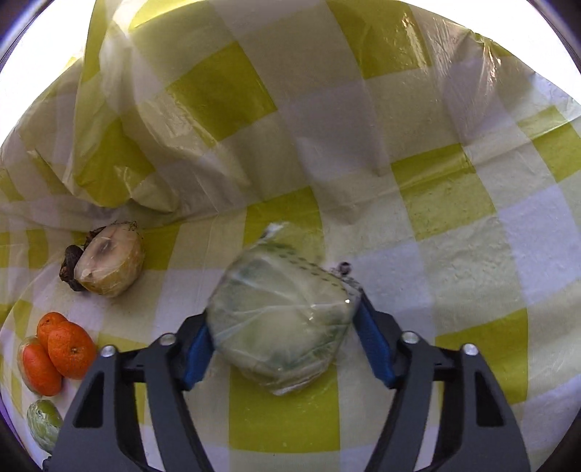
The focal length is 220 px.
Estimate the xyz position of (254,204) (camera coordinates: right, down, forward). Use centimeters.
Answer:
(-2.6, -2.6, 16.3)

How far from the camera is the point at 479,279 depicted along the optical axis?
8.5 cm

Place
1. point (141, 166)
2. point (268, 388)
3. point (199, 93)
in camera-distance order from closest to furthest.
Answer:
point (268, 388) < point (199, 93) < point (141, 166)

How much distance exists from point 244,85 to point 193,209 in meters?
0.099

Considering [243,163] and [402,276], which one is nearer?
[402,276]

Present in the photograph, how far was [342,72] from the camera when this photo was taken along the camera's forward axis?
0.096 m

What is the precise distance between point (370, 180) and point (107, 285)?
0.179 meters

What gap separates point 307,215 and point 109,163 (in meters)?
0.147

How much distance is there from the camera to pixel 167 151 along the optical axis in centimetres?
12.0

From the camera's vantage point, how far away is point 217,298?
3.50 inches

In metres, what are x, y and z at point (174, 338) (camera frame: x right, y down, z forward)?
(-0.044, 0.038, 0.071)

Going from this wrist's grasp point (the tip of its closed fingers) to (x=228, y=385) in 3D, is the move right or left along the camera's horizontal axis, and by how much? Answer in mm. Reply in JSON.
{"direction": "left", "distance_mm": 33}

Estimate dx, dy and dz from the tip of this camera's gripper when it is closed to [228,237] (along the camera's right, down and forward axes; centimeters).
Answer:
(-4.5, -3.7, 2.7)

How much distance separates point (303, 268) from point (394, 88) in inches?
4.45

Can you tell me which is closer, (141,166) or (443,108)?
(443,108)

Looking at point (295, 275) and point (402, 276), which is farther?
point (402, 276)

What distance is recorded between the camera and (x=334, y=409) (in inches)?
3.37

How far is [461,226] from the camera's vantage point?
99 mm

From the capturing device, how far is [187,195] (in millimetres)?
154

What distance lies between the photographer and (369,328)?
8.4 cm

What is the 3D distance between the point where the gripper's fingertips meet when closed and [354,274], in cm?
4.0

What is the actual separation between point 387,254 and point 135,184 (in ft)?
0.589

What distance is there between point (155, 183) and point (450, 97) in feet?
0.693

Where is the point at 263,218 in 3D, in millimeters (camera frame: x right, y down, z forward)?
(-18, -15, 160)

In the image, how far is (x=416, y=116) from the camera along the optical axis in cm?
10.4

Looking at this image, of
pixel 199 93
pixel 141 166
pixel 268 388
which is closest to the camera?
pixel 268 388

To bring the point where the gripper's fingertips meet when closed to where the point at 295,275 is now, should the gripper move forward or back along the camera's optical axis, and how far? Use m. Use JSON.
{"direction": "back", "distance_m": 0.038}
